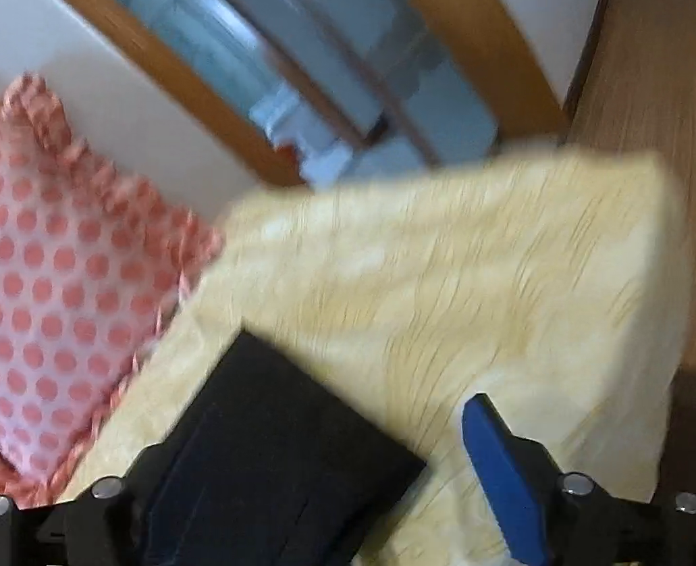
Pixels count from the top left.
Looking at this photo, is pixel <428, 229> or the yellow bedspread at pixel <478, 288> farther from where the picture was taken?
pixel <428, 229>
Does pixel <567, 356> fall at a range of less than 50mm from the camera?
nope
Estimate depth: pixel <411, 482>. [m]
0.135m
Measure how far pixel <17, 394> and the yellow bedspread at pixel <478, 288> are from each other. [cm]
50.4cm
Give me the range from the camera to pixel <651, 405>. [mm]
126mm
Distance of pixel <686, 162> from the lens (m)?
0.960m
